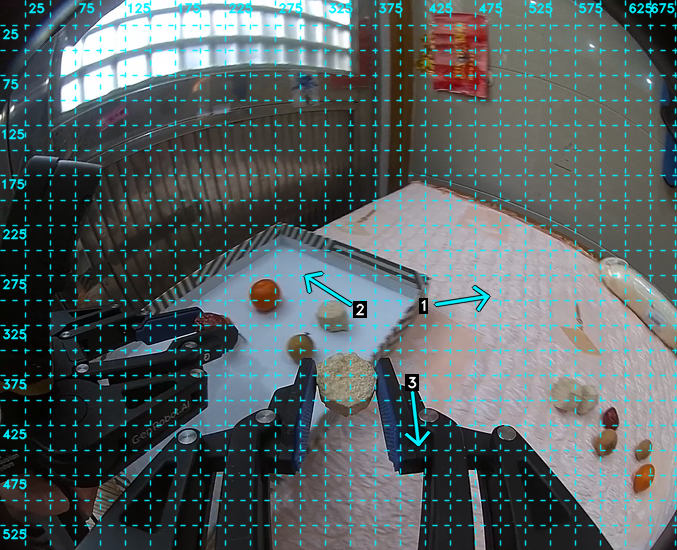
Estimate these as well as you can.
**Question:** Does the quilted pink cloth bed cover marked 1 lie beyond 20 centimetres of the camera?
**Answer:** yes

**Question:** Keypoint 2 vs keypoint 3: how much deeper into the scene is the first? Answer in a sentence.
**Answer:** The additional distance from the camera to keypoint 2, beyond keypoint 3, is 24.5 centimetres.

